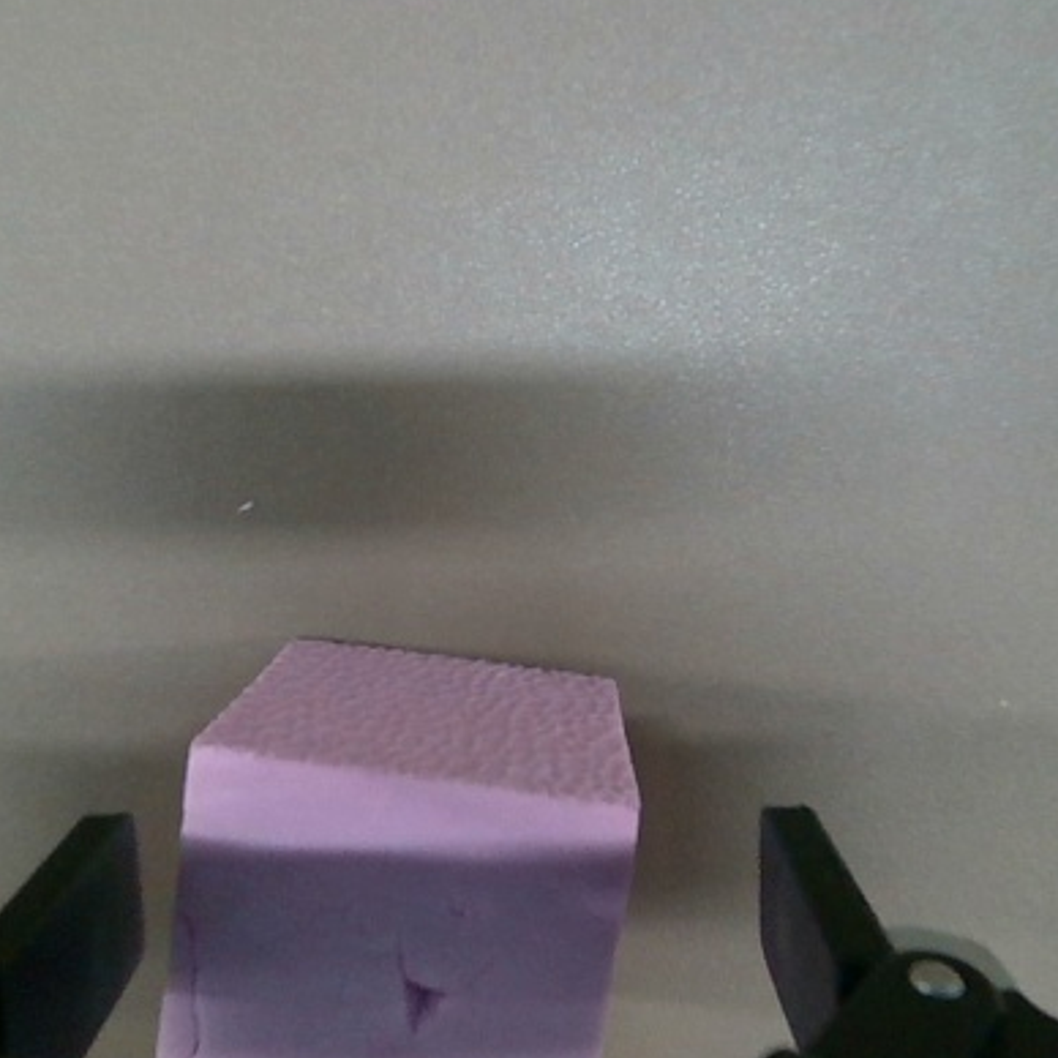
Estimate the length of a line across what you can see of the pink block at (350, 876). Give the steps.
Physical span ≈ 5.8 cm
Endpoints: (183, 859), (626, 906)
Span in the image = √((626 - 183)² + (906 - 859)²) = 445 px
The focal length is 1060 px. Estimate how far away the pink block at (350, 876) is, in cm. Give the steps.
Depth = focal length × physical span / span in the image = 1060 × 5.8 / 445 = 13.8 cm
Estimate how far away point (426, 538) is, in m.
0.191
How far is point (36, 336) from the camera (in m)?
0.190
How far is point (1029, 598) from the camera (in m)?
0.189
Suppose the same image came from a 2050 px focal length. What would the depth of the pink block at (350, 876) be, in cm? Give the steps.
Depth = focal length × physical span / span in the image = 2050 × 5.8 / 445 = 26.7 cm
